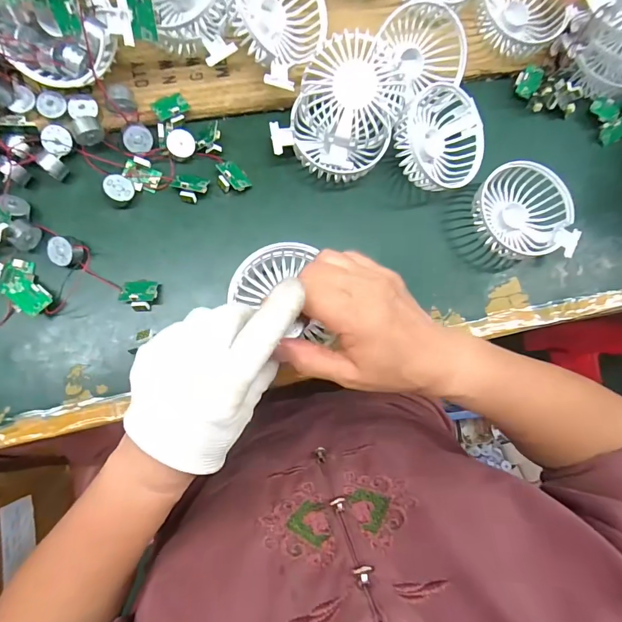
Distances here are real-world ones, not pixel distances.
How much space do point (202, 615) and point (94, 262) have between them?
27.0 centimetres

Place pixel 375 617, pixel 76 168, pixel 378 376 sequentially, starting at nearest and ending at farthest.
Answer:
pixel 375 617 → pixel 378 376 → pixel 76 168

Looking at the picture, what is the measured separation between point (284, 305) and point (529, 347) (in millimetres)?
1215

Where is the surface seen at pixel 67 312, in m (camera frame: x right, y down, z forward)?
(-0.202, 0.001, 0.329)

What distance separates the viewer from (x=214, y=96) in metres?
0.358

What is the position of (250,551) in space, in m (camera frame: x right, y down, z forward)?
(-0.035, 0.138, 0.227)

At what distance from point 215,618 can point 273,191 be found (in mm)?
314

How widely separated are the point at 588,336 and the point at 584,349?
36 mm

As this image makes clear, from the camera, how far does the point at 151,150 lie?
350mm

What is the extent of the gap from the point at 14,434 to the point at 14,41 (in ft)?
0.980

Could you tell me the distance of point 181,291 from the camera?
1.134 ft

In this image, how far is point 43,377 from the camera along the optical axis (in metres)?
0.319

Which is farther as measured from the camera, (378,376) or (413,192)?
(413,192)

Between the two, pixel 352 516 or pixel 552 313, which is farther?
pixel 552 313

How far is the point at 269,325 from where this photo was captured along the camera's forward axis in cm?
21.2

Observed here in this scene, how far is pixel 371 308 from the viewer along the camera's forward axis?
222mm

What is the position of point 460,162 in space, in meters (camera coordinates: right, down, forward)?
(0.144, -0.143, 0.381)

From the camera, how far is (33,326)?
32.2cm

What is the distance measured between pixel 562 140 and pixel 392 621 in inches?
18.46

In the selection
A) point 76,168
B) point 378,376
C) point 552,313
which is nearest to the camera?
point 378,376

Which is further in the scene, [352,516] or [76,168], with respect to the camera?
[76,168]

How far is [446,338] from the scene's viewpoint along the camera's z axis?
0.251m

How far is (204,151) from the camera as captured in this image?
35.6cm
